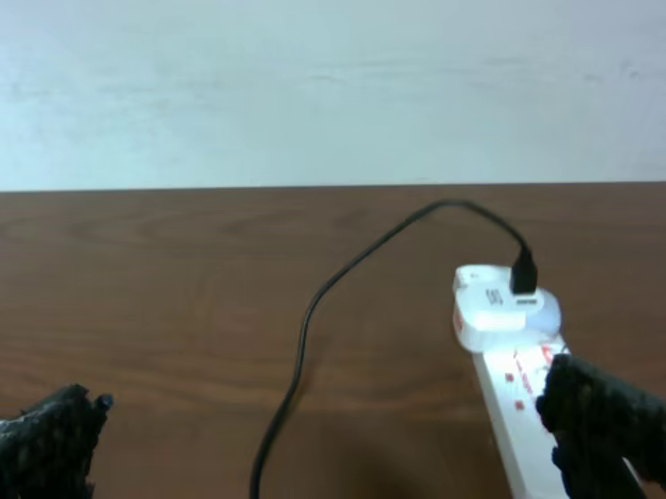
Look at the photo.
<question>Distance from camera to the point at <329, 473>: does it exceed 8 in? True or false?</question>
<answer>true</answer>
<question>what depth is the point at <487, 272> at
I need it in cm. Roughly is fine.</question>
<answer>40</answer>
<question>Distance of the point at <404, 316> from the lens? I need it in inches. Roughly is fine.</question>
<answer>16</answer>
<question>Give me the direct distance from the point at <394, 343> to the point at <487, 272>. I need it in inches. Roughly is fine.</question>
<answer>4</answer>
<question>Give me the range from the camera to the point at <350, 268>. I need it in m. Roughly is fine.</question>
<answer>0.46</answer>
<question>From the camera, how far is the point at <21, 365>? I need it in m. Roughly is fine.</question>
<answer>0.35</answer>
